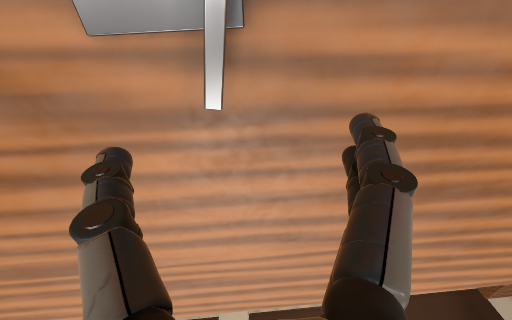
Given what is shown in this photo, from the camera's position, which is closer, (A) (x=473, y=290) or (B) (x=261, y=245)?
(B) (x=261, y=245)

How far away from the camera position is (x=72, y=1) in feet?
0.55

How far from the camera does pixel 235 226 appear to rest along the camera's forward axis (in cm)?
36.5

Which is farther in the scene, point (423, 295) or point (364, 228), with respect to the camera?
point (423, 295)

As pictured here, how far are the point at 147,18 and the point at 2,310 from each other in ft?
2.28

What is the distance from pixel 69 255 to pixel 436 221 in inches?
25.25

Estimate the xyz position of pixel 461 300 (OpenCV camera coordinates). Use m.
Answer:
(2.358, 1.612, 2.560)

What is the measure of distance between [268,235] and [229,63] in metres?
0.29

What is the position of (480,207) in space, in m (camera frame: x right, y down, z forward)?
(0.386, 0.082, 0.384)

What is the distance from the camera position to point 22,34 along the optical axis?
0.19m

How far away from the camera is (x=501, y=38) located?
0.720 ft

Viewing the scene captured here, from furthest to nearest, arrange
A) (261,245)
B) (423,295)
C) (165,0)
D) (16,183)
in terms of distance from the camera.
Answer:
(423,295) → (261,245) → (16,183) → (165,0)

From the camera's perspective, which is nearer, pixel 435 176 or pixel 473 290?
pixel 435 176

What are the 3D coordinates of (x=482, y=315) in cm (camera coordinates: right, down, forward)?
(247.4, 169.9, 243.8)

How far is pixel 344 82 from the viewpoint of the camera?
0.768 ft

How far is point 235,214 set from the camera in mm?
347

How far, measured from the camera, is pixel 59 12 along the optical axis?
0.18 meters

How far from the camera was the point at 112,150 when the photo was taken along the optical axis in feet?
0.35

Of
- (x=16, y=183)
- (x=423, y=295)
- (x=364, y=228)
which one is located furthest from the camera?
(x=423, y=295)

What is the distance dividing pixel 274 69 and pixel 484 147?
312 mm

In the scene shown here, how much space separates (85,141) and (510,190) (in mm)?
620

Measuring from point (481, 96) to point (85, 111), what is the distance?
437 mm

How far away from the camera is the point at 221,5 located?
149mm
